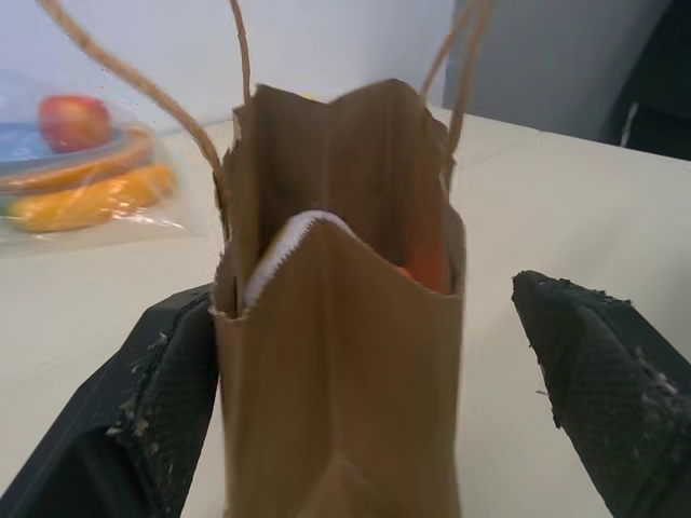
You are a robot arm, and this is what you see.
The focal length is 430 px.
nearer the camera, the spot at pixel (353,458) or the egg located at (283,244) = egg located at (283,244)
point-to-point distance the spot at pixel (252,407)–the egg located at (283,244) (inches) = 1.3
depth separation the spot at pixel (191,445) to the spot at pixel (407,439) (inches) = 1.5
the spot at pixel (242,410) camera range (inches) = 3.1
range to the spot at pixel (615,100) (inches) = 35.2
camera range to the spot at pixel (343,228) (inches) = 3.6
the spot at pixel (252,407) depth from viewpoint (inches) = 3.1
